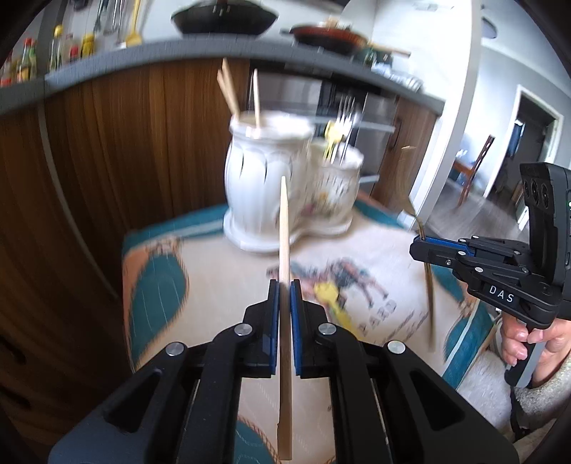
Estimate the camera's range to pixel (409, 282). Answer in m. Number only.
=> 0.256
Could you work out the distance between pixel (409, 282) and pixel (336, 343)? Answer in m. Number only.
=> 0.246
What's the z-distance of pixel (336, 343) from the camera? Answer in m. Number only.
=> 0.066
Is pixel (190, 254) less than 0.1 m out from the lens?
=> Nope.
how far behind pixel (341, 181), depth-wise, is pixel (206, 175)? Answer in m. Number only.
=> 0.251
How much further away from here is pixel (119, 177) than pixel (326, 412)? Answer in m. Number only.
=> 0.235
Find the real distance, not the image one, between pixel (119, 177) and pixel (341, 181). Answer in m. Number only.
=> 0.447
